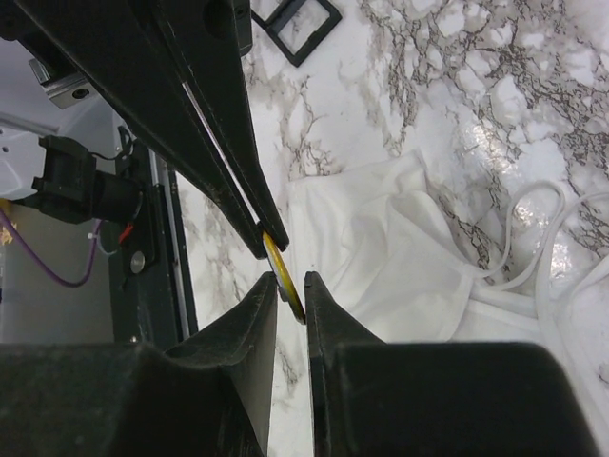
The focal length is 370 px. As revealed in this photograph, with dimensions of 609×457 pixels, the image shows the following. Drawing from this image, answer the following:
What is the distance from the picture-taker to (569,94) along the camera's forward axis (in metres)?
0.257

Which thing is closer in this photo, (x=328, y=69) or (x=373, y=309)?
(x=373, y=309)

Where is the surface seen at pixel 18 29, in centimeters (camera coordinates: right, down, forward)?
(-7.7, -5.4, 9.9)

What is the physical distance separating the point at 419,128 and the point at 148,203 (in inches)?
14.44

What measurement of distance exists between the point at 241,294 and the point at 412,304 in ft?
0.639

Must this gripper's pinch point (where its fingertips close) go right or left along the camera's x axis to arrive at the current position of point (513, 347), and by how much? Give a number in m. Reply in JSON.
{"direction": "right", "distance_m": 0.025}

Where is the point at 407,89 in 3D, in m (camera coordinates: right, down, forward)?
(0.089, -0.124, 0.327)

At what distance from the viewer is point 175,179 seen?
49.8 cm

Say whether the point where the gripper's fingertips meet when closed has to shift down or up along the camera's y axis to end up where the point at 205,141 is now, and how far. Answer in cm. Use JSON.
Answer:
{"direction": "up", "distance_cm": 4.5}

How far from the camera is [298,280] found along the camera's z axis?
0.354 m

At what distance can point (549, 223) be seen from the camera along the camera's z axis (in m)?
0.251

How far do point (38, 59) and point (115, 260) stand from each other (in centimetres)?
46.1

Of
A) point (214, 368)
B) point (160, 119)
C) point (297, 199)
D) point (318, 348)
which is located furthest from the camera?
point (297, 199)

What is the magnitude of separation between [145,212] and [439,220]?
0.393 meters

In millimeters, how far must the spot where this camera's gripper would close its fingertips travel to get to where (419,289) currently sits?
146

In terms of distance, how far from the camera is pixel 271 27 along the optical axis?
42.8 cm

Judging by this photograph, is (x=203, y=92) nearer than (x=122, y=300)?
Yes

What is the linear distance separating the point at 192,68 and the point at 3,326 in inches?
33.34

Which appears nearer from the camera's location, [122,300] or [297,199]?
[297,199]

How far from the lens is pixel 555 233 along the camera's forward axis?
0.247 m

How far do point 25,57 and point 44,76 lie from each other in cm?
63.3

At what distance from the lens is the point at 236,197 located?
12.1cm

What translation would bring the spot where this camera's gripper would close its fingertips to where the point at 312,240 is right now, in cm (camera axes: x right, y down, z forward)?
(1.1, -1.0, 20.4)

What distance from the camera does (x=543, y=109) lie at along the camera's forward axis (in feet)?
0.868

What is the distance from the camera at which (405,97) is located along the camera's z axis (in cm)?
32.7

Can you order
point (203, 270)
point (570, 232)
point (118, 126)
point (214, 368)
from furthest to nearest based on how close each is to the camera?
1. point (118, 126)
2. point (203, 270)
3. point (570, 232)
4. point (214, 368)

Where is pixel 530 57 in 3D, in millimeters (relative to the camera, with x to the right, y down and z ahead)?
(167, -129, 275)
